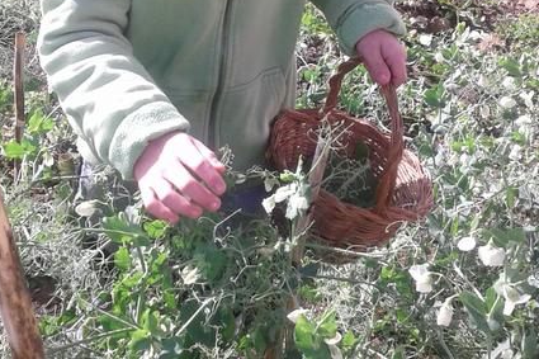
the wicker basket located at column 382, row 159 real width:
0.26 m
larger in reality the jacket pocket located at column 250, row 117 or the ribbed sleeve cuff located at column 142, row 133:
the jacket pocket
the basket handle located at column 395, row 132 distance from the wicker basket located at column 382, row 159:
0.29 m
